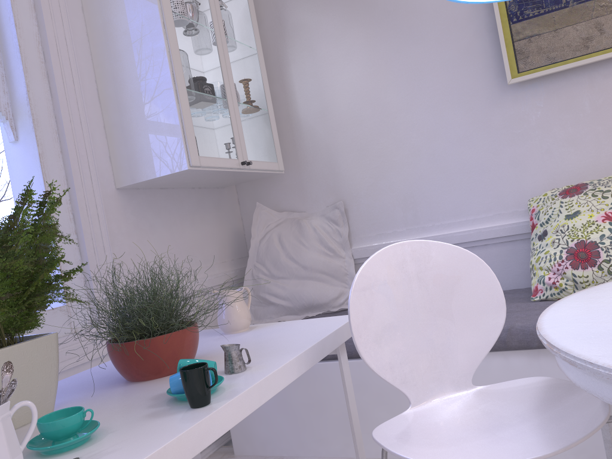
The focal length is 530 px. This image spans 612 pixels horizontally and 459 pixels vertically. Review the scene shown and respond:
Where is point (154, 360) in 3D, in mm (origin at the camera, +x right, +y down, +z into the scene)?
(-372, 322, 1302)

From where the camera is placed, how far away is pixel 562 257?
1.98 meters

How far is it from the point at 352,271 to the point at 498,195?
2.65ft

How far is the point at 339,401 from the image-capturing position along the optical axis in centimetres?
210

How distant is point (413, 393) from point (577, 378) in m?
0.44

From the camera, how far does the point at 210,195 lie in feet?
9.33

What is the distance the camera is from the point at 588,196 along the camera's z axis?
2.07 meters

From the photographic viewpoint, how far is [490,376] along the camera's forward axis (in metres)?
1.85

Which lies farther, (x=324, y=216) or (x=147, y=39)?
(x=324, y=216)

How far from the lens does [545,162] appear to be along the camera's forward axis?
7.87ft

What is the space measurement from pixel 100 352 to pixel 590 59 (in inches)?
91.2

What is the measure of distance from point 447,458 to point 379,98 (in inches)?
79.7

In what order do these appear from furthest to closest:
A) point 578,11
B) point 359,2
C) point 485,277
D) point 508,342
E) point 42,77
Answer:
point 359,2, point 578,11, point 42,77, point 508,342, point 485,277

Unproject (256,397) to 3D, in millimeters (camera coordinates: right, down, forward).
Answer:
(-103, 351, 1110)

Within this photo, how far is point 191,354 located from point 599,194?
165cm

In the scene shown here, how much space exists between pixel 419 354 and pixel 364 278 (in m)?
0.25

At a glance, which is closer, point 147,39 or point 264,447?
point 147,39

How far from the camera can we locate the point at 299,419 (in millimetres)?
2180

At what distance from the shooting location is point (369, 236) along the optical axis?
2.77m

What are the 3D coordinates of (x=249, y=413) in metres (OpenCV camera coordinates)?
(-0.11, 0.37, 1.08)

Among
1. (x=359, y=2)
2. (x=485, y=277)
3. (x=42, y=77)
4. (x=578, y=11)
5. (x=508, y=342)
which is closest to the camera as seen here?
(x=485, y=277)

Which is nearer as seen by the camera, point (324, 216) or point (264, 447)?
point (264, 447)

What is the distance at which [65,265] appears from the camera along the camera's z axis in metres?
1.99
